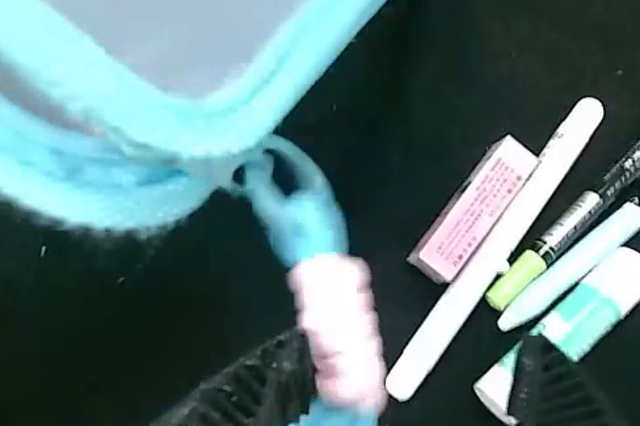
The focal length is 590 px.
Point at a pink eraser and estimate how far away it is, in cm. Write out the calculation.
Pixel: (467, 209)
Endpoints: (426, 273), (521, 146)
Size in the image = sqrt((521 - 426)^2 + (273 - 146)^2) = 159 px
Actual size: about 6.1 cm
Distance from the camera = focal length * actual size / size in the image = 590 * 6.1 / 159 = 22.6 cm
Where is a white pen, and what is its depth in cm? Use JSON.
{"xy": [500, 260], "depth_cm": 23.2}
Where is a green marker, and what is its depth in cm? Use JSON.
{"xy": [606, 195], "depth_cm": 24.1}
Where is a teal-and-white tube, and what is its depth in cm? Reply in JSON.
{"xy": [565, 330], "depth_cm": 22.4}
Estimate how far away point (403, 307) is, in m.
0.23
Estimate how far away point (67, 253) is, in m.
0.22
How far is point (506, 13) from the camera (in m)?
0.25
